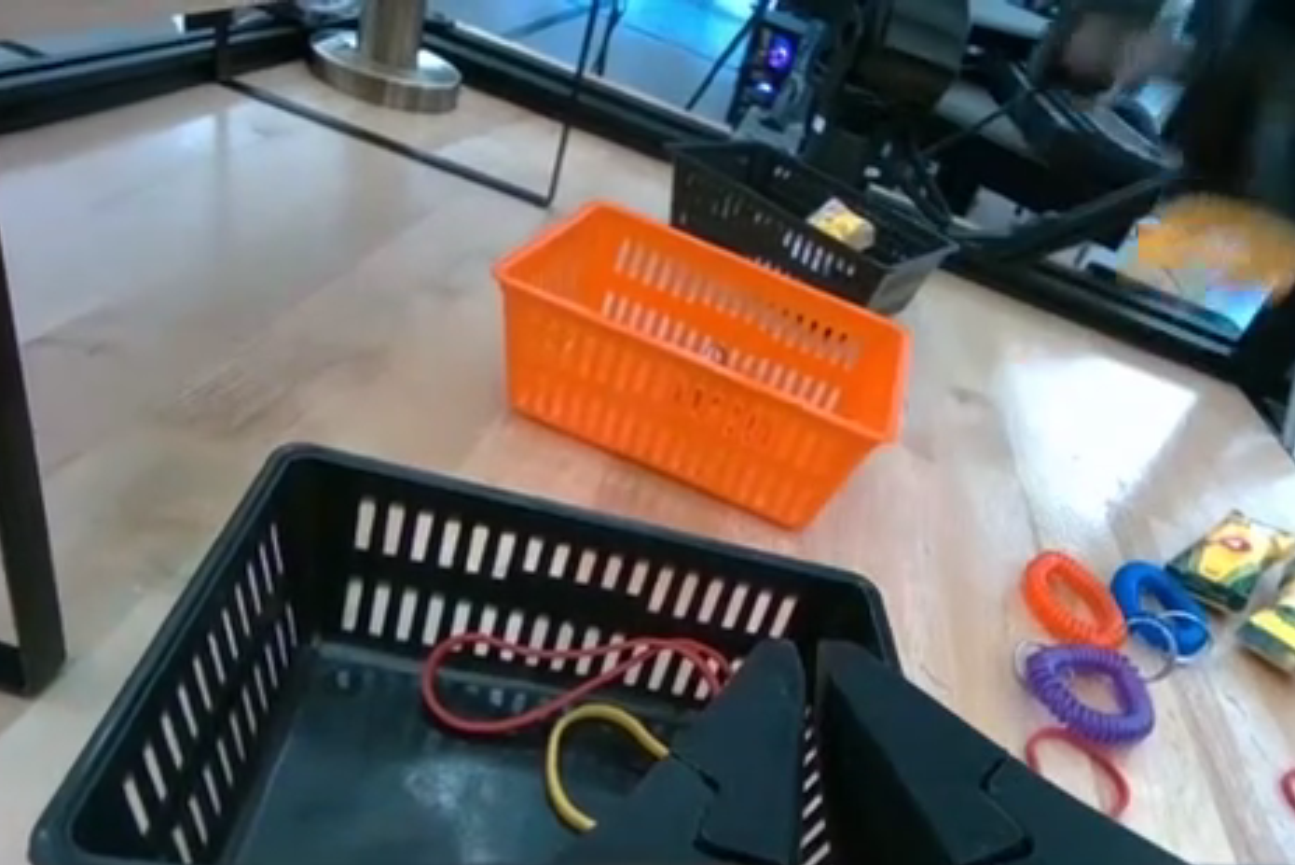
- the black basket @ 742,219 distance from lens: 520mm
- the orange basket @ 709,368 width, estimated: 146mm
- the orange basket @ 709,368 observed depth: 317mm
